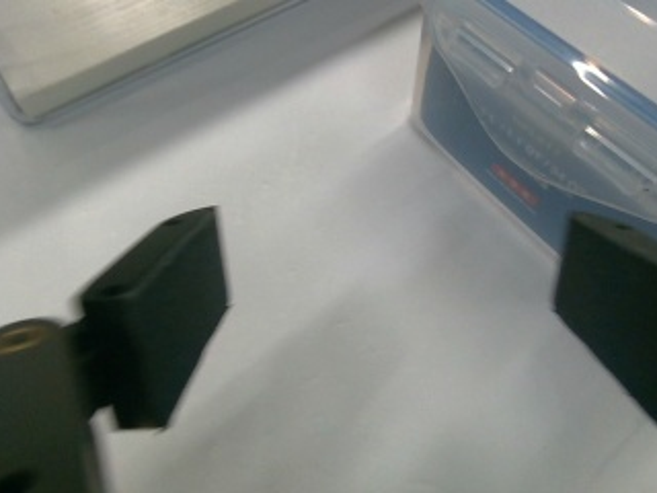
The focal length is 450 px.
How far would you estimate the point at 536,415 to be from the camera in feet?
0.420

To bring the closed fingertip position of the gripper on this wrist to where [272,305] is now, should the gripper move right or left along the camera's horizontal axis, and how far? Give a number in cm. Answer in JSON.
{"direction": "left", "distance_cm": 3.6}

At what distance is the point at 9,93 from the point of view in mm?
175

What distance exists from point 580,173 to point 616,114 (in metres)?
0.021

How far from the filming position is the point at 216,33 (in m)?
0.200

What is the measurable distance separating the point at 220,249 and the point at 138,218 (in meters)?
0.080

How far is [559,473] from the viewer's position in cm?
12.1

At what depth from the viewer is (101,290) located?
72 mm

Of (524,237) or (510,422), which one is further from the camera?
(524,237)

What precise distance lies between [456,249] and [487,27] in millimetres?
71

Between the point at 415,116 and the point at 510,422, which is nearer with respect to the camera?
the point at 510,422

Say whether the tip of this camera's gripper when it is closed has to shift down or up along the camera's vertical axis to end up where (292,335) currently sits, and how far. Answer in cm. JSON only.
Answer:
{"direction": "down", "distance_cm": 2.6}

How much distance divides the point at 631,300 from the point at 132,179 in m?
0.165

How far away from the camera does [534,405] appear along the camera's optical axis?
5.09 inches

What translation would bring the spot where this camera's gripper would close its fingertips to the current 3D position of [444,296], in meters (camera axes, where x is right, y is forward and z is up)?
(0.021, 0.036, -0.015)

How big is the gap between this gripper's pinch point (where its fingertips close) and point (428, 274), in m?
0.044

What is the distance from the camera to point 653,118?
99mm

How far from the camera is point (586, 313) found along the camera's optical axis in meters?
0.092

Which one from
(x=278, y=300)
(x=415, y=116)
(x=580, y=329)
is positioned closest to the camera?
(x=580, y=329)

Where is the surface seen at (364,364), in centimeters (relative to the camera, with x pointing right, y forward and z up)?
(1.1, 13.8, -3.7)

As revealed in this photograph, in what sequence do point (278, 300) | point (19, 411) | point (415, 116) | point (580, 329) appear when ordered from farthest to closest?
point (415, 116)
point (278, 300)
point (580, 329)
point (19, 411)

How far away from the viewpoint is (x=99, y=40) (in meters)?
0.187

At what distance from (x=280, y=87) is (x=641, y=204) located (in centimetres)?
14.3

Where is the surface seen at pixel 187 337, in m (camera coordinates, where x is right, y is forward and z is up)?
(-0.026, 0.086, -0.017)

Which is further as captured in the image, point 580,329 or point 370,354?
point 370,354

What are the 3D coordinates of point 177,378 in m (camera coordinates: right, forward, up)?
(-0.027, 0.082, -0.024)

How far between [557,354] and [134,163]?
166 mm
